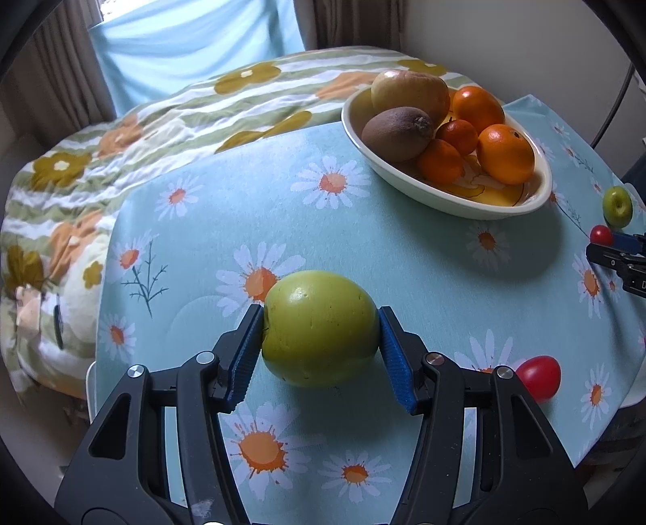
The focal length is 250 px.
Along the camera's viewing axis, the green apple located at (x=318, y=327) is 9.3 cm out.
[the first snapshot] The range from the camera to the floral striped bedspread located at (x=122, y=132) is 69.9 cm.
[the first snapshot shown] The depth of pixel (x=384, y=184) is 18.8 cm.
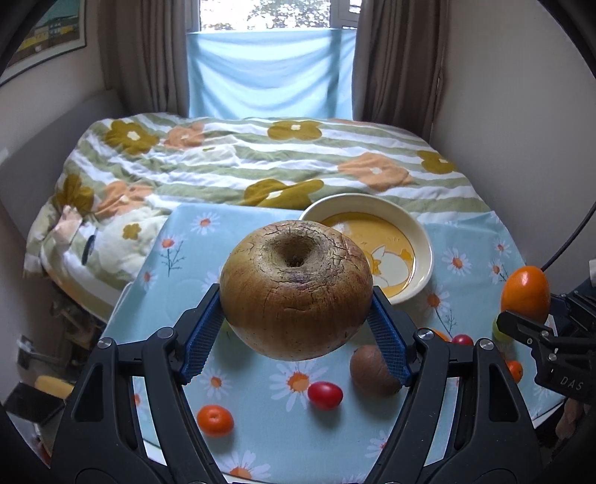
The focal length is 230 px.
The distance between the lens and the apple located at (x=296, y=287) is 8.3 cm.
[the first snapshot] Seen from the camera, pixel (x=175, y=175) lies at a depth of 22.2 cm.
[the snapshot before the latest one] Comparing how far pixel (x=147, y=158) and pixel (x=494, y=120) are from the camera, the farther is pixel (x=147, y=158).
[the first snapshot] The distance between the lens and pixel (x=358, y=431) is 10.3 cm.
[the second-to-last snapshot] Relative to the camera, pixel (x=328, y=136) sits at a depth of 22.8 cm.
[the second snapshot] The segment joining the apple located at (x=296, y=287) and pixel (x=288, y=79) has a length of 156.1 cm.
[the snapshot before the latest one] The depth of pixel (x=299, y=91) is 67.2 cm.
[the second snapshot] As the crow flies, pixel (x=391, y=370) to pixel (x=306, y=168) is 81.4 cm.
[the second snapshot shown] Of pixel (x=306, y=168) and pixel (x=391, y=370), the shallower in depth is pixel (x=391, y=370).
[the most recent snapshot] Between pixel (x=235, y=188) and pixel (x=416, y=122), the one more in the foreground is pixel (x=235, y=188).
